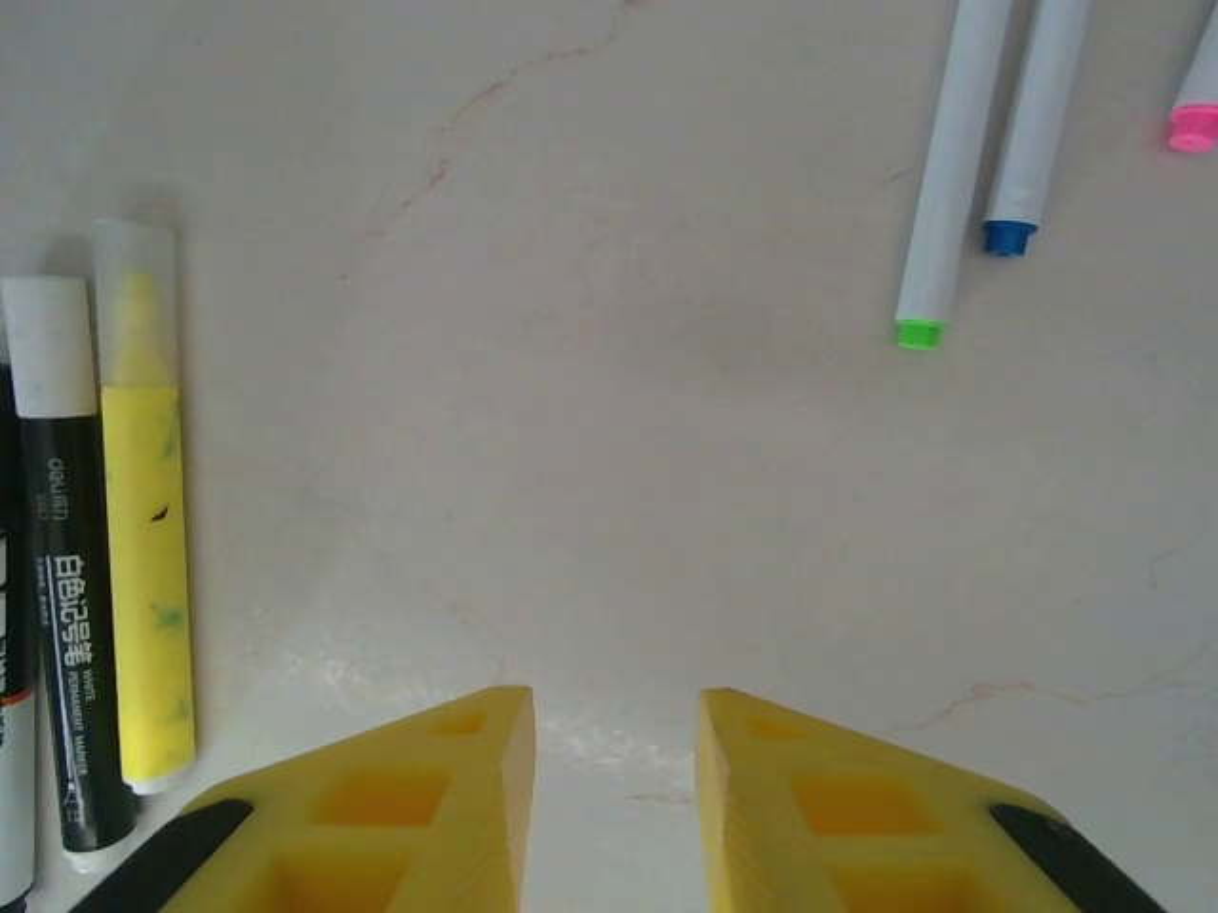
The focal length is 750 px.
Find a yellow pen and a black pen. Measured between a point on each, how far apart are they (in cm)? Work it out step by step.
Yellow pen: pixel (143, 552), depth ≈ 16.8 cm
Black pen: pixel (73, 609), depth ≈ 17.1 cm
Difference across the image ≈ 2.3 cm
Depth difference = 17.1 - 16.8 = 0.3 cm
Distance = sqrt(difference across the image^2 + depth difference^2) = sqrt(2.3^2 + 0.3^2) = 2.3 cm
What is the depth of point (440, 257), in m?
0.162
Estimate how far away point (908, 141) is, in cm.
14.8
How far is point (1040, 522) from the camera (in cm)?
15.6
